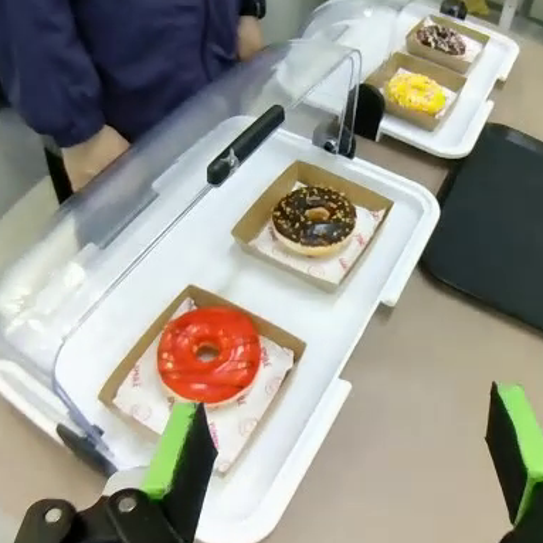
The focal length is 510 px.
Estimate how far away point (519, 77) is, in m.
0.90
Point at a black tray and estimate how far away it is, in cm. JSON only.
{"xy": [526, 240], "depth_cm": 62.5}
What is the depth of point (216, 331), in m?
0.45
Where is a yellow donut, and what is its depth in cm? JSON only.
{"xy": [413, 91], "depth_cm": 73.9}
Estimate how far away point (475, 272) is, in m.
0.58
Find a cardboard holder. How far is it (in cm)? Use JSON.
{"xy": [306, 173], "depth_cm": 61.1}
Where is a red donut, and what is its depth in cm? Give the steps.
Location: (209, 350)
Edge pixels: (158, 355), (260, 355)
Size in the image = 260 - 158 = 102 px
Actual size ≈ 9.1 cm
Depth = focal length × actual size / size in the image = 510 × 9.1 / 102 = 45.5 cm
